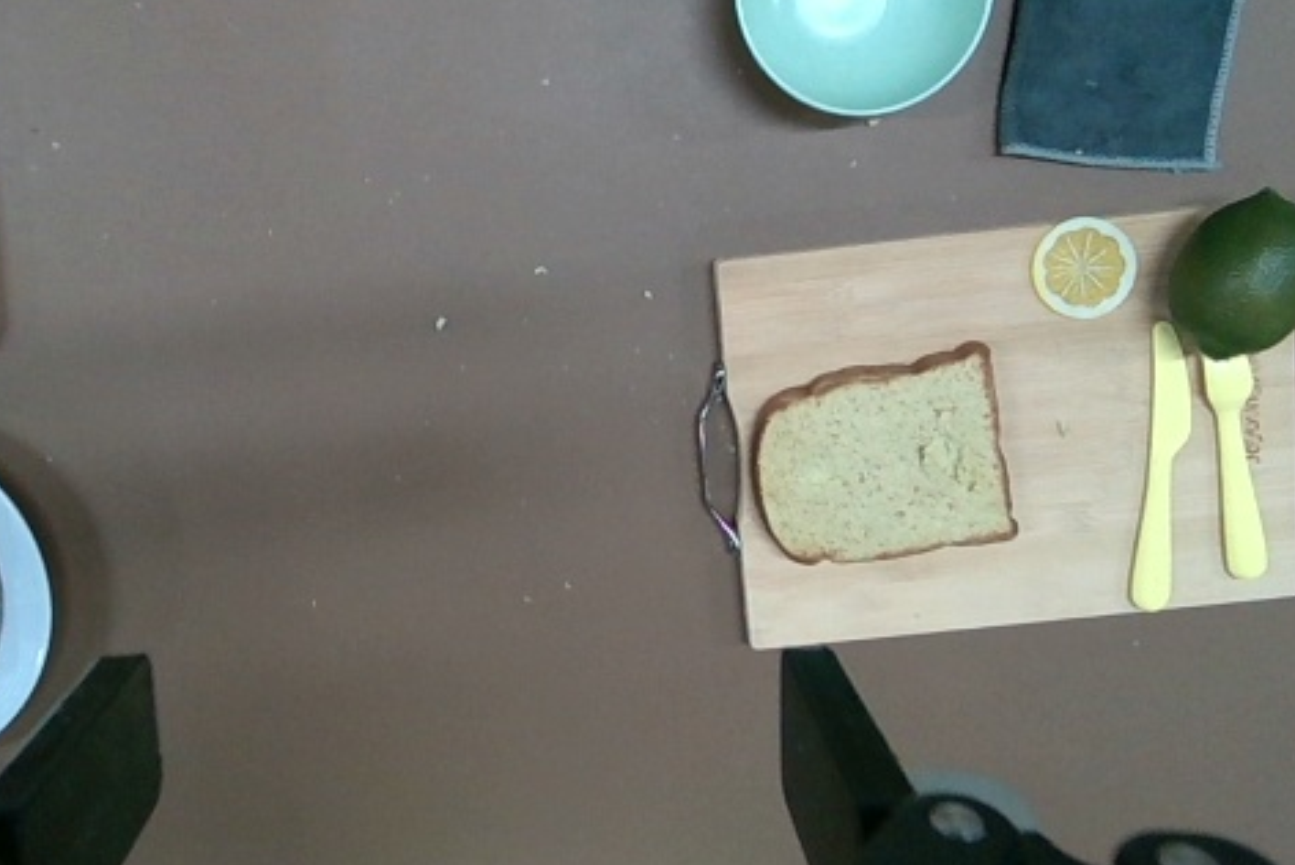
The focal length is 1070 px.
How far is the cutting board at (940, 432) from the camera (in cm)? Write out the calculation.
Actual span ≈ 23.5 cm
Endpoints: (740, 452), (1147, 412)
Apparent span = √((1147 - 740)² + (452 - 412)²) = 409 px
Depth = focal length · actual span / apparent span = 1070 · 23.5 / 409 = 61.5 cm
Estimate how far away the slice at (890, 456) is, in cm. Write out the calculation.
Actual span ≈ 14.1 cm
Endpoints: (757, 478), (998, 439)
Apparent span = √((998 - 757)² + (478 - 439)²) = 244 px
Depth = focal length · actual span / apparent span = 1070 · 14.1 / 244 = 61.8 cm
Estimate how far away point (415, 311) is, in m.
0.623
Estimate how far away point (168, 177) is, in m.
0.617
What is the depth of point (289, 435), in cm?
63.6
